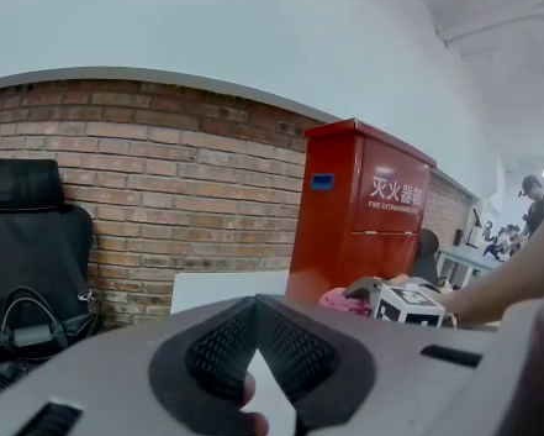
depth check: the box at pixel (x=360, y=214) beyond the spot at pixel (x=175, y=272)?
No.
closest to cam between the spot at pixel (x=258, y=122) and the spot at pixel (x=355, y=271)? Answer in a sentence.
Between the spot at pixel (x=258, y=122) and the spot at pixel (x=355, y=271), the one that comes first in depth is the spot at pixel (x=355, y=271).
How far away from the viewer does the spot at pixel (x=186, y=87) sit? Answer in a sentence.
The distance between the lens and the spot at pixel (x=186, y=87) is 53.9 centimetres.
Which is farther away in this picture, the spot at pixel (x=306, y=125) or the spot at pixel (x=305, y=218)? Answer in a sentence.
Depth comparison of the spot at pixel (x=306, y=125) and the spot at pixel (x=305, y=218): the farther is the spot at pixel (x=306, y=125).
